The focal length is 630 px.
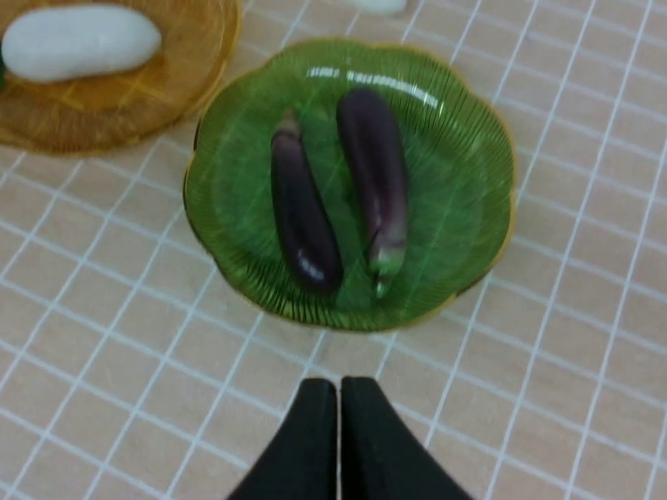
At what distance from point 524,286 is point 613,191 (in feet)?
0.378

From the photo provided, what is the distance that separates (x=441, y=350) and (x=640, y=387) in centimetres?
14.2

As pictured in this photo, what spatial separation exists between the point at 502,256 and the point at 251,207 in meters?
0.200

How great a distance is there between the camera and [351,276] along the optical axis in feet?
1.570

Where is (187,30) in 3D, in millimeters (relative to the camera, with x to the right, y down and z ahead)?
(-130, -196, 563)

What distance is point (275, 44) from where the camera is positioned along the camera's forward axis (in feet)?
1.868

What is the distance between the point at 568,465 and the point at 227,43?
0.417m

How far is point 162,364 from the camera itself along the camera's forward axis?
0.450m

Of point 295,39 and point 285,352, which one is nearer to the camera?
point 285,352

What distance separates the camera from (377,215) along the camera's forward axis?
466mm

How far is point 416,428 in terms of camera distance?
438 mm

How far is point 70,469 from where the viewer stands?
0.420 metres

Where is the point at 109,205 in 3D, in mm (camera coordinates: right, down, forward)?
(-179, -36, 500)

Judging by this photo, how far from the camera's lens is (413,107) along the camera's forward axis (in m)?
0.524

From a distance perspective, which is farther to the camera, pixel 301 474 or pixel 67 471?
pixel 67 471

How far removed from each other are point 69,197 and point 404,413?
0.311m

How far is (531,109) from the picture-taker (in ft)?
1.797

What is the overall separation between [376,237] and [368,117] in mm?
97

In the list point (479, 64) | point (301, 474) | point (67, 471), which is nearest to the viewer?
point (301, 474)

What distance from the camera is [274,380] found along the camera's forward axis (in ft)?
1.471

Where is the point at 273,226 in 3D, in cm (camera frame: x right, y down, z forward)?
(-4.7, -1.8, 49.5)

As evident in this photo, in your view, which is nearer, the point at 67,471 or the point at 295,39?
the point at 67,471

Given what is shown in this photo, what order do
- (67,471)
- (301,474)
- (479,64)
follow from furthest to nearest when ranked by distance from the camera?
1. (479,64)
2. (67,471)
3. (301,474)
